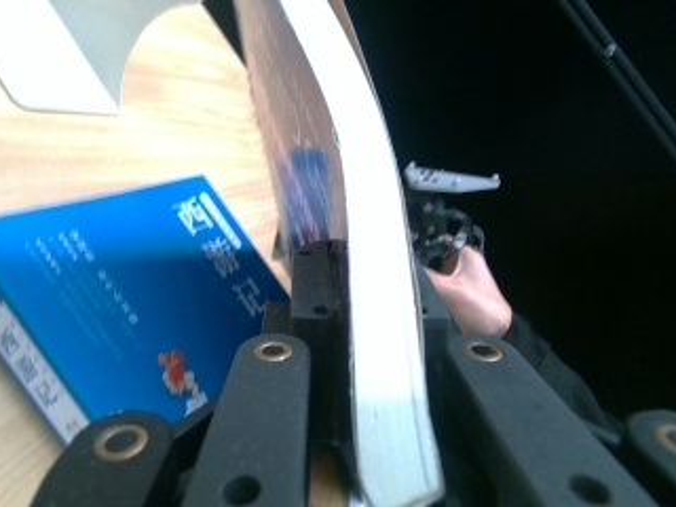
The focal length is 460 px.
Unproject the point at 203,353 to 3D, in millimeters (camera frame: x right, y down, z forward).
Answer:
(-73, 54, 244)

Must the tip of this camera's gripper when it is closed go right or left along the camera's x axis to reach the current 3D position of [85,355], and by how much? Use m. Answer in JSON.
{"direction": "left", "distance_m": 0.111}

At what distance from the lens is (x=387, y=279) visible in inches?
2.89

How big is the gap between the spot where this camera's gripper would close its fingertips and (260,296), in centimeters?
20.1

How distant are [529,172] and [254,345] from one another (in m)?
1.165

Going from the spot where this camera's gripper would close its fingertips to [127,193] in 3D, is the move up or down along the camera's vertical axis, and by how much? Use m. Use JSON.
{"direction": "up", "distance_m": 0.043}

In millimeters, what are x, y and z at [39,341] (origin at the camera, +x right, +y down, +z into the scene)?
(-123, 36, 179)

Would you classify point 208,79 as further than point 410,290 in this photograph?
Yes

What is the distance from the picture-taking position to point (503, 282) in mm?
1205

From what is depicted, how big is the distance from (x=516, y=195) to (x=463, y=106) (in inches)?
9.90

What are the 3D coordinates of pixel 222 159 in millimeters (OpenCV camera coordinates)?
(-115, -94, 449)

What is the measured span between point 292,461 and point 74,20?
1.407 feet

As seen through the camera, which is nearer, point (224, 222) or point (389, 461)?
point (389, 461)

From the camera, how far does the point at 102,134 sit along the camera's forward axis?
334 mm

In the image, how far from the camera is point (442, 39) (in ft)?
3.707

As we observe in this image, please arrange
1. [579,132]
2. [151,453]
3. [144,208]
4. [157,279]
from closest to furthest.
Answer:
[151,453] < [157,279] < [144,208] < [579,132]

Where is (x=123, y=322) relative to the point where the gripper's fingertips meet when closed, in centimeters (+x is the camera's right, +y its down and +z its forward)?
(-10.5, 2.6, 10.1)

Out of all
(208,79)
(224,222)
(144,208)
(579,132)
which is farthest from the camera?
(579,132)

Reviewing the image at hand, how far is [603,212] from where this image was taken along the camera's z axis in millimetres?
1087

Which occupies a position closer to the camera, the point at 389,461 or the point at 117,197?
the point at 389,461

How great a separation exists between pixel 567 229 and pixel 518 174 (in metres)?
0.171

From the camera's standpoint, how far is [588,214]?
109.9cm

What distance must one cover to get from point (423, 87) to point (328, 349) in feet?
3.932

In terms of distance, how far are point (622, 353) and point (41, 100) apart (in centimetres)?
126.5

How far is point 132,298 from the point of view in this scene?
226 millimetres

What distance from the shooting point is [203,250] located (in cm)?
28.8

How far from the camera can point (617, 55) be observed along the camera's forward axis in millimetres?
1004
